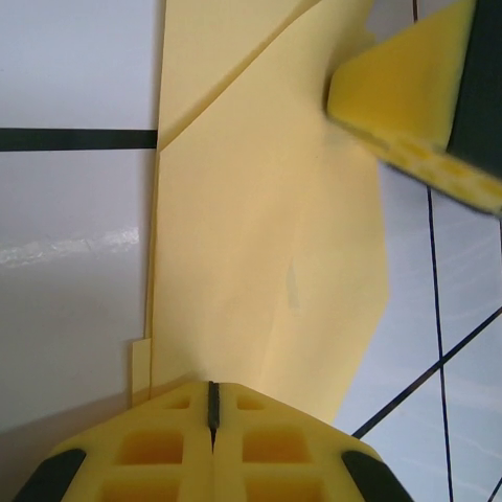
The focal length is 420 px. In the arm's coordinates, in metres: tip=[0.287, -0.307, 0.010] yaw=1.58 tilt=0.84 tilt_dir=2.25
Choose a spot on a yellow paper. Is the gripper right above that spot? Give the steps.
Yellow paper: at (268, 279)
Going straight down, the gripper lands at: (199, 398)
Gap right in the image ≈ 0.022 m
Gap up in the image ≈ 0.028 m
Image right, in the arm's axes = (cos(yaw), sin(yaw)) = (cos(1.58), sin(1.58)) = (-0.009, 1.000)
Image up, in the arm's axes = (-sin(yaw), cos(yaw)) = (-1.000, -0.009)
Move = gap right × image right + gap up × image up = 0.022 × (-0.009, 1.000) + 0.028 × (-1.000, -0.009) = (-0.028, 0.022) m
Target = tip + move = (0.287, -0.307) + (-0.028, 0.022) = (0.259, -0.285) m
Distance to move = √((-0.028)² + 0.022²) = 0.036 m
Lined up (within 0.02 m)? 0.036 ≥ 0.02, so no
